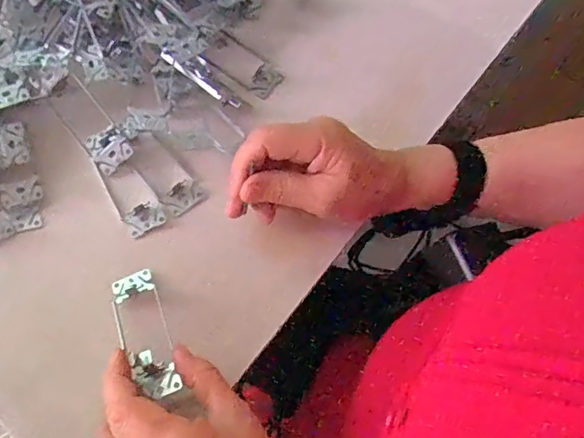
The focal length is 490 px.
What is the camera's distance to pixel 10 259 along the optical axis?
14.32 inches

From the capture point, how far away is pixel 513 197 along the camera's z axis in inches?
16.32

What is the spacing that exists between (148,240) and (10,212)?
0.116 metres

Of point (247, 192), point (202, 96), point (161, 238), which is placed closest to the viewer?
point (247, 192)

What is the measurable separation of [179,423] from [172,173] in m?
0.216

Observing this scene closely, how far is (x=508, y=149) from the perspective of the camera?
416 mm

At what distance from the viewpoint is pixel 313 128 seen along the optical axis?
365mm

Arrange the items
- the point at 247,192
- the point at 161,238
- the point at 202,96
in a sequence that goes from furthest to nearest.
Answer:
the point at 202,96 → the point at 161,238 → the point at 247,192

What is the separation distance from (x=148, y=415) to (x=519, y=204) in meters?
0.320

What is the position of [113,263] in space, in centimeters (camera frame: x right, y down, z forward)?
(-14.8, 3.7, 38.3)

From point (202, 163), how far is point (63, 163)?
0.392ft

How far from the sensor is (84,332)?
13.93 inches

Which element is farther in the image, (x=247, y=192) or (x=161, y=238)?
(x=161, y=238)

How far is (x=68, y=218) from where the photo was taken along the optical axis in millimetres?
388

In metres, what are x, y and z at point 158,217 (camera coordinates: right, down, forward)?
(-0.113, -0.001, 0.399)

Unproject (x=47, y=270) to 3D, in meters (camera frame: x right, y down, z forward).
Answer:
(-0.197, 0.041, 0.368)

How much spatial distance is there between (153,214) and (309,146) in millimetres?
139

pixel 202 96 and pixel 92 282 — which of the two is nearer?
pixel 92 282

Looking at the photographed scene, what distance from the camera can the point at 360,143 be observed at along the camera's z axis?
1.251 feet

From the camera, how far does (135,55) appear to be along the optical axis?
16.79 inches

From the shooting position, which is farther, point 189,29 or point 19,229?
point 189,29

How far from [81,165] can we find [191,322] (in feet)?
0.545

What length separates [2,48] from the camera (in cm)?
39.9
